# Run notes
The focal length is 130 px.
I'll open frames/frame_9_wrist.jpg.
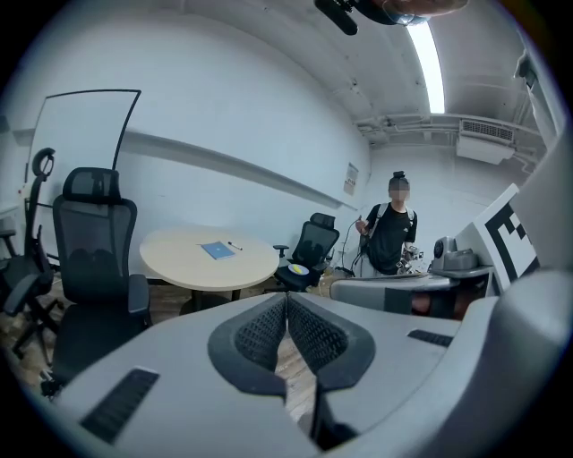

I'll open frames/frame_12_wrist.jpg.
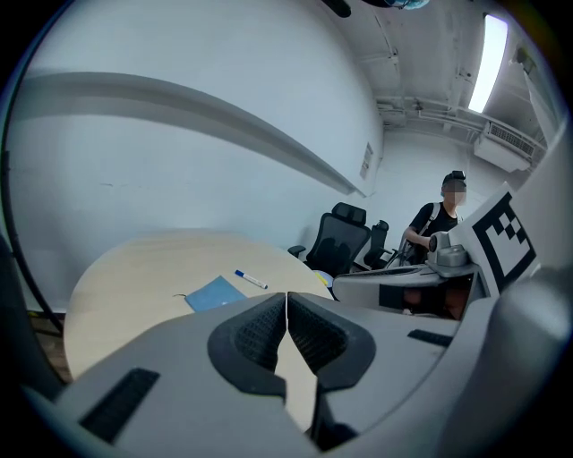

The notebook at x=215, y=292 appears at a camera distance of forty-one centimetres.
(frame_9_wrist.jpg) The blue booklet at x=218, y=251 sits eighty-six centimetres from the camera.
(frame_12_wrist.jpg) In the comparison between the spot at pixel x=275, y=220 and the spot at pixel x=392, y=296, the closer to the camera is the spot at pixel x=392, y=296.
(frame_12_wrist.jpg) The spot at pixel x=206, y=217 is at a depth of eighty-four centimetres.
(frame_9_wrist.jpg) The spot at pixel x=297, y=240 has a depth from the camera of two hundred thirty-four centimetres.
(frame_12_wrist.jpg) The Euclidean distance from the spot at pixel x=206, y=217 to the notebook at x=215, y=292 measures sixty-one centimetres.
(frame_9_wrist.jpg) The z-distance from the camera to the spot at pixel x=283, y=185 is one hundred eighty-eight centimetres.
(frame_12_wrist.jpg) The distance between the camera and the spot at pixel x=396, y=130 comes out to two hundred twenty-eight centimetres.
